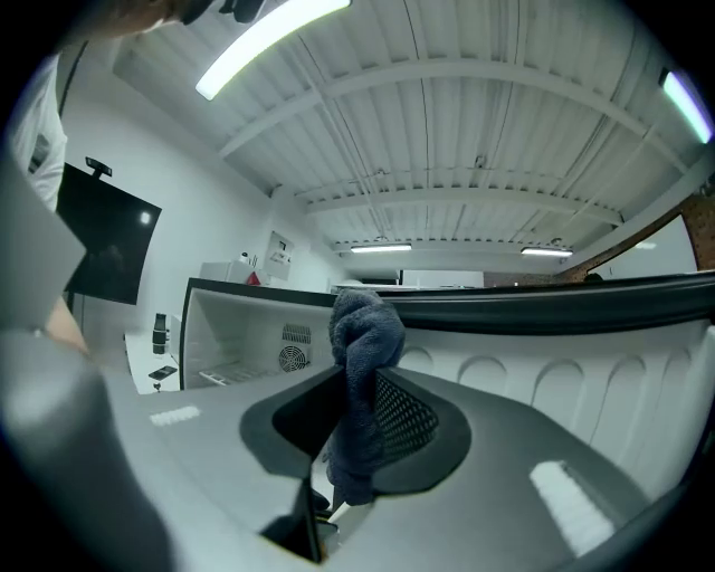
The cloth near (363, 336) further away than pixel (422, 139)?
No

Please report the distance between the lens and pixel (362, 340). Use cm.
10.4 centimetres

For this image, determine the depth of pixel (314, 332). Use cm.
44.9 centimetres

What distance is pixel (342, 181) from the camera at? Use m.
2.115 metres

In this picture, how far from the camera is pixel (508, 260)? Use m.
2.889 metres

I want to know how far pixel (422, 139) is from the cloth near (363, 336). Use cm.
201.0 centimetres

